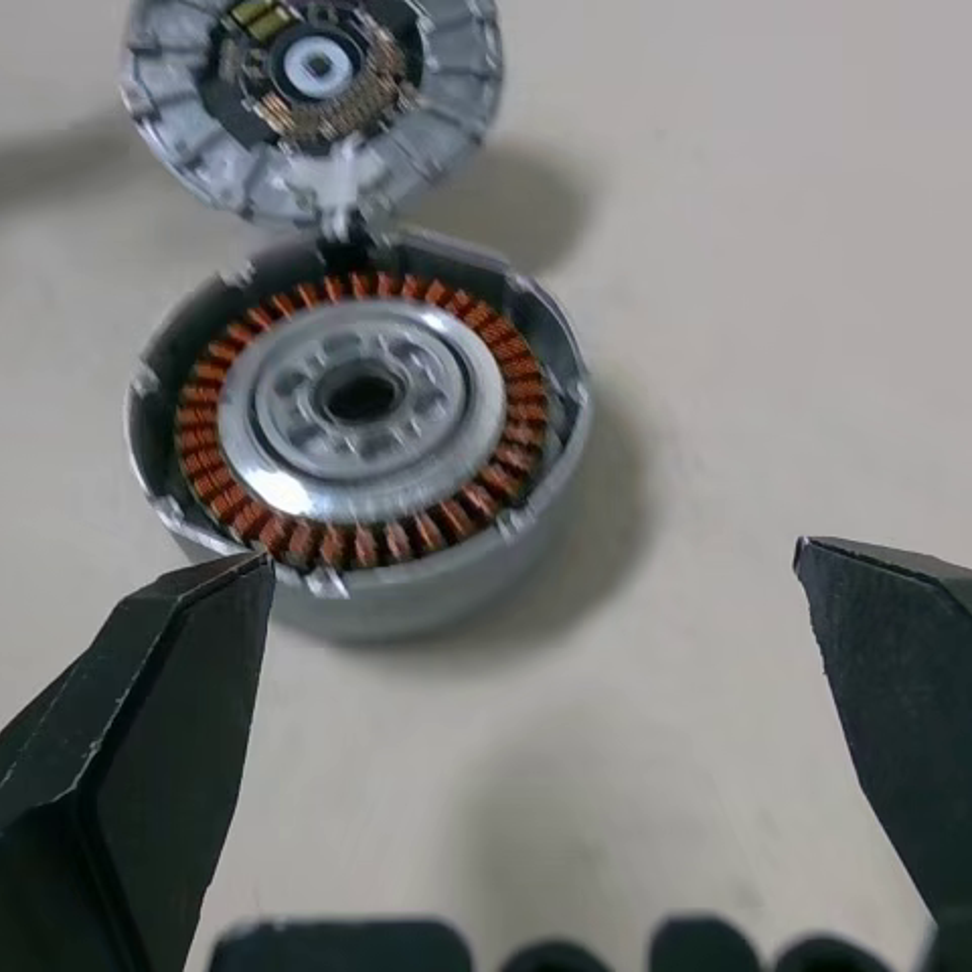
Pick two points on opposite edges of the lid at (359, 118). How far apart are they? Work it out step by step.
True size ≈ 8.4 cm
Edges: (134, 118), (493, 118)
Size in pixels = 493 − 134 = 359 px
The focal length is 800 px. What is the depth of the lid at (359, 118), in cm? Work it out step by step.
Depth = focal length × true size / size in pixels = 800 × 8.4 / 359 = 18.7 cm
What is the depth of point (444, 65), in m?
0.193
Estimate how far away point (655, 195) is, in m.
0.217
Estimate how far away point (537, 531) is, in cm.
15.0
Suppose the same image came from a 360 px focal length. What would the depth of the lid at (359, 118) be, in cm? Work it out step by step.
Depth = focal length × true size / size in pixels = 360 × 8.4 / 359 = 8.4 cm
